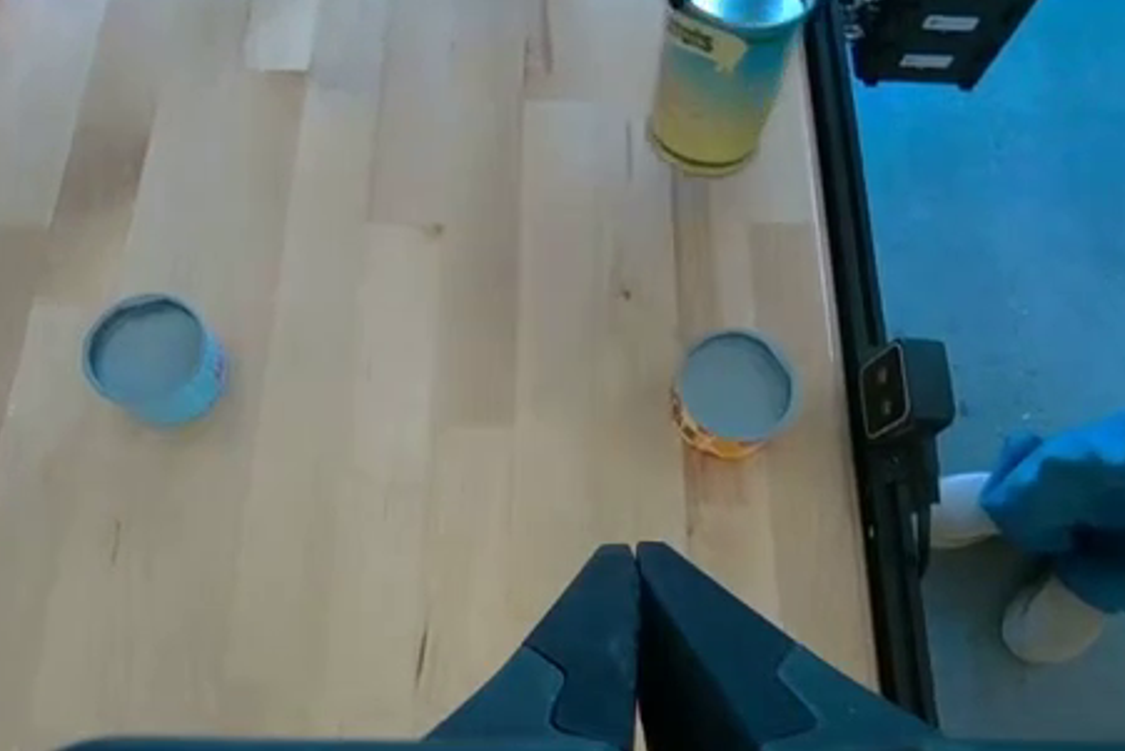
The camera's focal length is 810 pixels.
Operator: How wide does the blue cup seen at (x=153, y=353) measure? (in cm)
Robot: around 7.3 centimetres
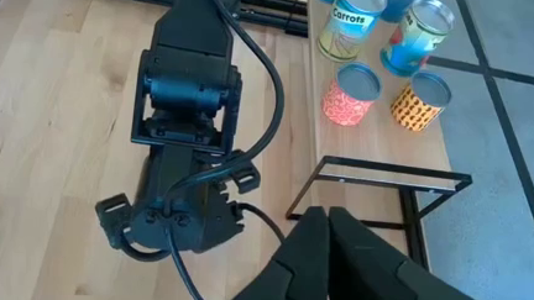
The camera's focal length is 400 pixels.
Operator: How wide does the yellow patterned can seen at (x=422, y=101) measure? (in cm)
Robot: around 5.6 centimetres
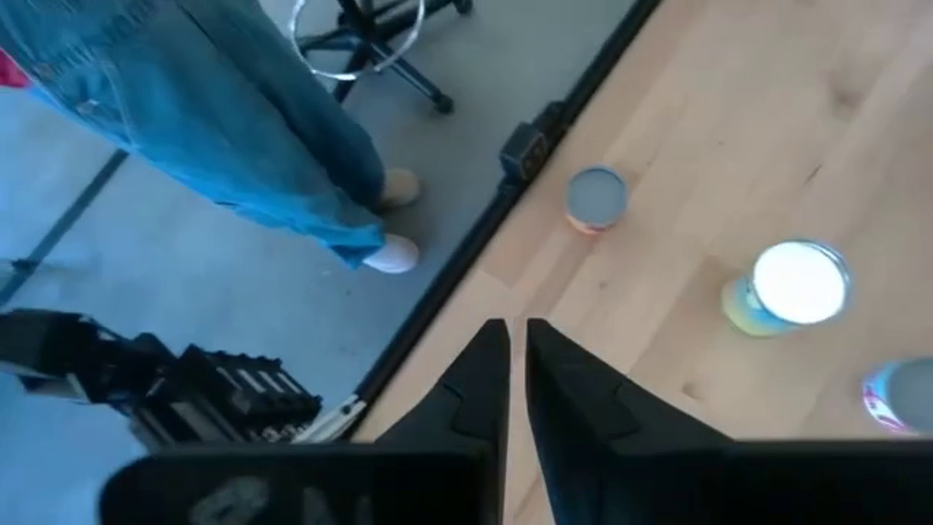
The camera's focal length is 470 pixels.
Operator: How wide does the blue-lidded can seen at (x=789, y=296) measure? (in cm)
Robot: around 6.4 centimetres
